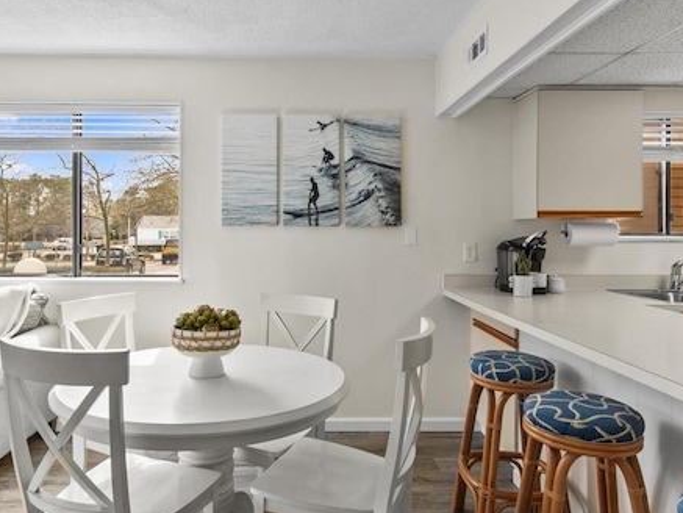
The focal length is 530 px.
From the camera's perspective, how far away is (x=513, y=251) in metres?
3.22

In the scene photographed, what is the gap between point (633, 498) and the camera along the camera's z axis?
1588mm

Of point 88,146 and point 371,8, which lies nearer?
point 371,8

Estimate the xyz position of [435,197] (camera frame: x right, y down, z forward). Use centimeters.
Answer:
(59, -38, 342)

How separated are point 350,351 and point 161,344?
120 cm

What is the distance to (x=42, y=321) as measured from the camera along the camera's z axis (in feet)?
10.5

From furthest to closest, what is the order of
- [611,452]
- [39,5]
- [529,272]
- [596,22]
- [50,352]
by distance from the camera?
[529,272]
[39,5]
[596,22]
[611,452]
[50,352]

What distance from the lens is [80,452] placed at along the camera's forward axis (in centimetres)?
221

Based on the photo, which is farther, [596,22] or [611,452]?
[596,22]

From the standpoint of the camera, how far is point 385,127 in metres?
3.33

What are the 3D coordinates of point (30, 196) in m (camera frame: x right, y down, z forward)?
(-2.06, -0.40, 3.34)

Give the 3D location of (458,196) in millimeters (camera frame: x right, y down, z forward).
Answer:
(735, -389, 3432)

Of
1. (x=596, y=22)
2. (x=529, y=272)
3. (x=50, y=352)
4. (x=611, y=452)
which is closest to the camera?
(x=50, y=352)

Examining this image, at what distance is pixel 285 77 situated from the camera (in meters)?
3.28

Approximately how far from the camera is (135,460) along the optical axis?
73.3 inches

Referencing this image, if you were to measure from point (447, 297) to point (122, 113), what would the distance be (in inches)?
94.2

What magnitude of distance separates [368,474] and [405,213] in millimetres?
1871

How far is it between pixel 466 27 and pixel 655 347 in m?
1.78

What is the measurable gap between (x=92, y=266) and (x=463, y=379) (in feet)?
8.23

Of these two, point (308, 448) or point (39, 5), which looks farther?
point (39, 5)

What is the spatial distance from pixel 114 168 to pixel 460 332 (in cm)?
247

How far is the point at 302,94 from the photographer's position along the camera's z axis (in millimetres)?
3302

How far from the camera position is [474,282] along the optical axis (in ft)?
11.3
